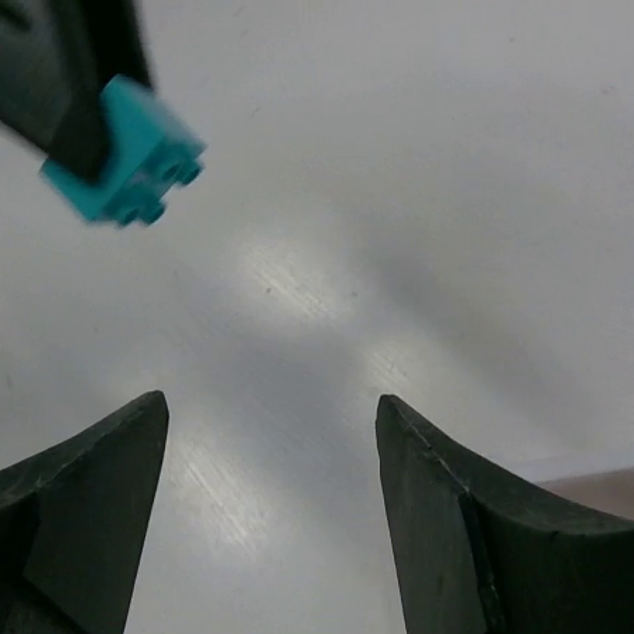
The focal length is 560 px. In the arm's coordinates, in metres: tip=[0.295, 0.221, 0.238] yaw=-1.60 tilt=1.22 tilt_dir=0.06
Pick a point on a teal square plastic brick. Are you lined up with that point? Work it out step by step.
Teal square plastic brick: pixel (157, 151)
Spot straight below the gripper: (372, 474)
Error right in the image ≈ -0.020 m
Error up in the image ≈ 0.058 m
Image right, in the arm's axes = (cos(yaw), sin(yaw)) = (cos(-1.60), sin(-1.60)) = (-0.029, -1.000)
Image up, in the arm's axes = (-sin(yaw), cos(yaw)) = (1.000, -0.029)
Move = error right × image right + error up × image up = -0.020 × (-0.029, -1.000) + 0.058 × (1.000, -0.029) = (0.059, 0.018) m
Goal = tip + move = (0.295, 0.221) + (0.059, 0.018) = (0.354, 0.239) m
Distance to move = √(0.059² + 0.018²) = 0.062 m
Lined up (within 0.02 m)? 0.062 ≥ 0.02, so no
